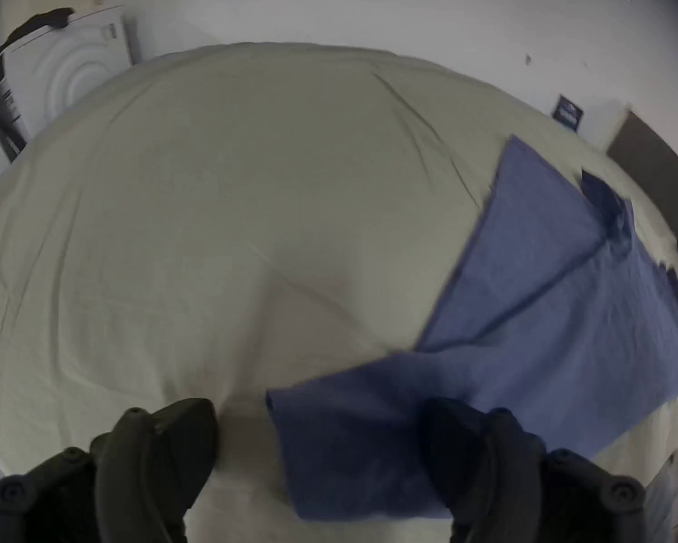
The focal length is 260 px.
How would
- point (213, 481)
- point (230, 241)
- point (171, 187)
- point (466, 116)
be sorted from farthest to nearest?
point (466, 116) > point (171, 187) > point (230, 241) > point (213, 481)

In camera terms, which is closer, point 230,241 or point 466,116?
point 230,241

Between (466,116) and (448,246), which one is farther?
(466,116)

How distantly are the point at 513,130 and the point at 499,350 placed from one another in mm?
354

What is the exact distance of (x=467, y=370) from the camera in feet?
0.373

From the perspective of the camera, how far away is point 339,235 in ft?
0.509

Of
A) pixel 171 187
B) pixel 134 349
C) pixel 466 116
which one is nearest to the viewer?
pixel 134 349

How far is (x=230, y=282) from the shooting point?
13.3 centimetres

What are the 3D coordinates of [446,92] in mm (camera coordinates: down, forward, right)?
(-298, 340, 182)

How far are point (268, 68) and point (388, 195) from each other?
393 millimetres

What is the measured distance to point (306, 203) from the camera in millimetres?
168

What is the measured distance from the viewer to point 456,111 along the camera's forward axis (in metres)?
0.290

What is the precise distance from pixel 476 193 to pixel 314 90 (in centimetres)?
24.6

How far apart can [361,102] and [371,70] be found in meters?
0.179

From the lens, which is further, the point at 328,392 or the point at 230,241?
the point at 230,241

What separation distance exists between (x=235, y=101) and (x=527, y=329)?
38.0cm

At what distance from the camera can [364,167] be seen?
19.4cm

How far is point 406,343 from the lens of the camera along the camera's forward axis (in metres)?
0.122

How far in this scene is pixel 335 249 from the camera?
0.490ft

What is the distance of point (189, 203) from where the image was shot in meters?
0.165

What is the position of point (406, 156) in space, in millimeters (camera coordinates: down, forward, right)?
(-100, 208, 60)

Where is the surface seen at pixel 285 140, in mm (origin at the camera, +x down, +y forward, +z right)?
(-120, 211, -47)

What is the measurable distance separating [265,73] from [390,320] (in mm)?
439
